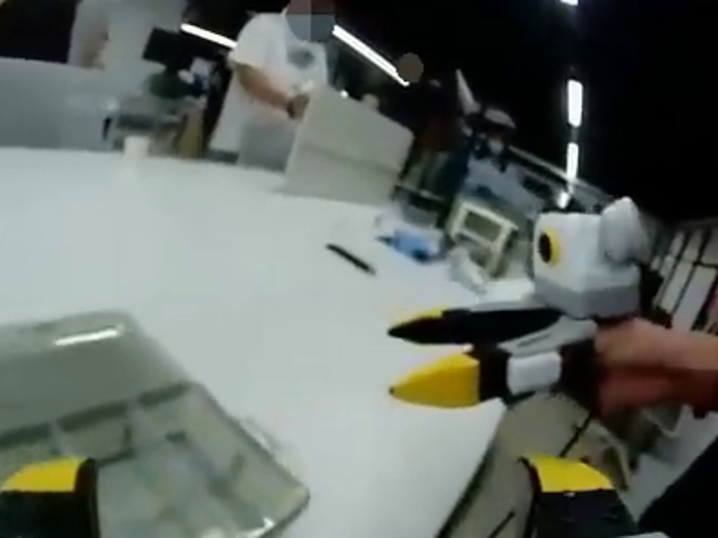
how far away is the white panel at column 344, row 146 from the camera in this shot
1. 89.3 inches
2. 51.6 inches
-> 2
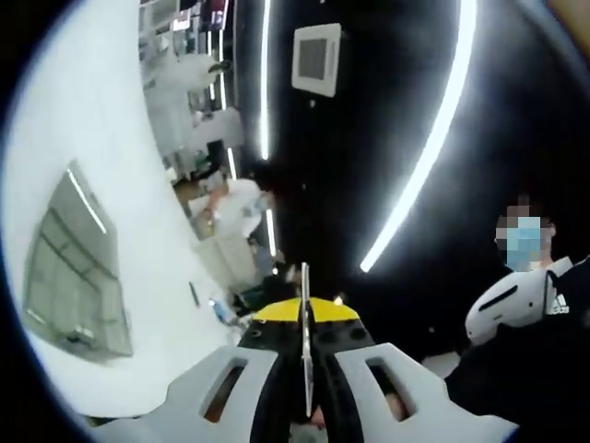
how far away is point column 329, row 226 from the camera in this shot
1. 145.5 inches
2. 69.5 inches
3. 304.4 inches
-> 1
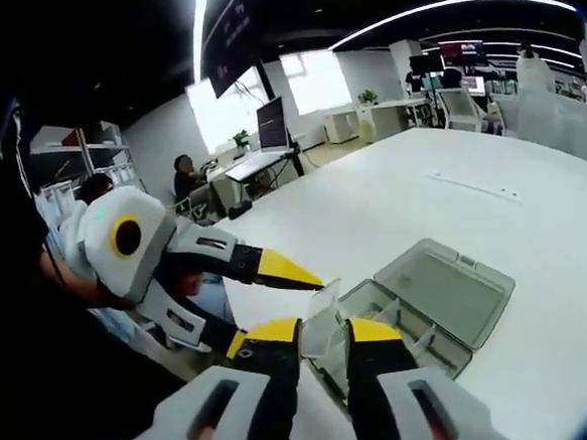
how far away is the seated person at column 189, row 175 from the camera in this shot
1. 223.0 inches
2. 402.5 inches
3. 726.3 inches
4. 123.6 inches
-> 4
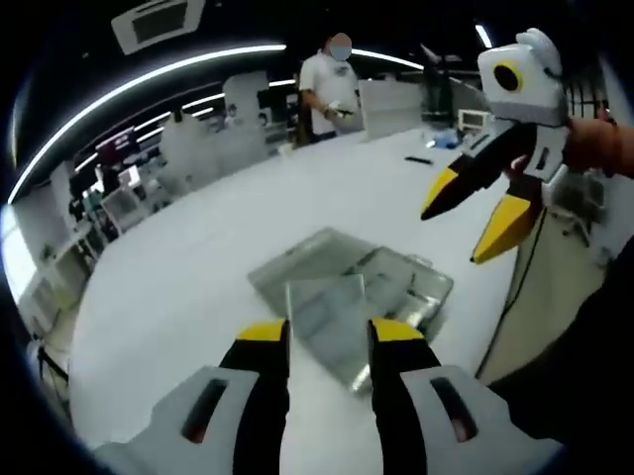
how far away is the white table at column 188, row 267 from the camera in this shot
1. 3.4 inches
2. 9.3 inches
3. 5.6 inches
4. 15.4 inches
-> 4
